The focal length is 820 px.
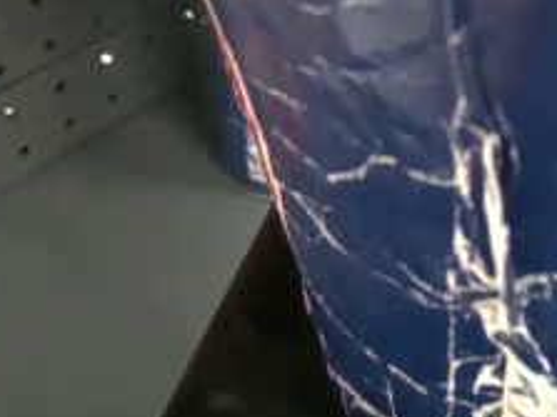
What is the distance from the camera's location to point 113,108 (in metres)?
0.430

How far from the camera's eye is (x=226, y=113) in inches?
16.77

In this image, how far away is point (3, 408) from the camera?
0.349 meters

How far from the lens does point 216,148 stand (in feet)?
1.434

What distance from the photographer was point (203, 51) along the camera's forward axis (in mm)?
446

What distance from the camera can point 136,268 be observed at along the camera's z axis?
0.391 m

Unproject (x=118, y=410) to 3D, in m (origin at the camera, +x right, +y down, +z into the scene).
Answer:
(-0.059, 0.077, 0.348)

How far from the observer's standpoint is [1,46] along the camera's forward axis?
36.5 centimetres

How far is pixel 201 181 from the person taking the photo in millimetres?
426

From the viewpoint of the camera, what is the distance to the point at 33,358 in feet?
1.189
